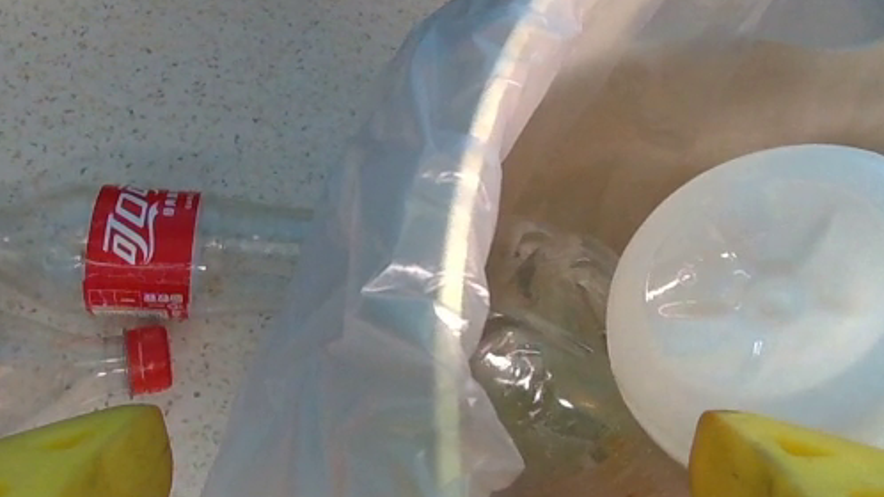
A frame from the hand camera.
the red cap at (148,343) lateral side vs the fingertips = left
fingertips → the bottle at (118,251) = 25.2 cm
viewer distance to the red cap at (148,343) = 31.2 cm
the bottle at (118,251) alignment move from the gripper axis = 13.9 cm left; 9.0 cm down
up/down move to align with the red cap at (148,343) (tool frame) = 13.0 cm down
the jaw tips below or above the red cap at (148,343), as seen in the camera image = below
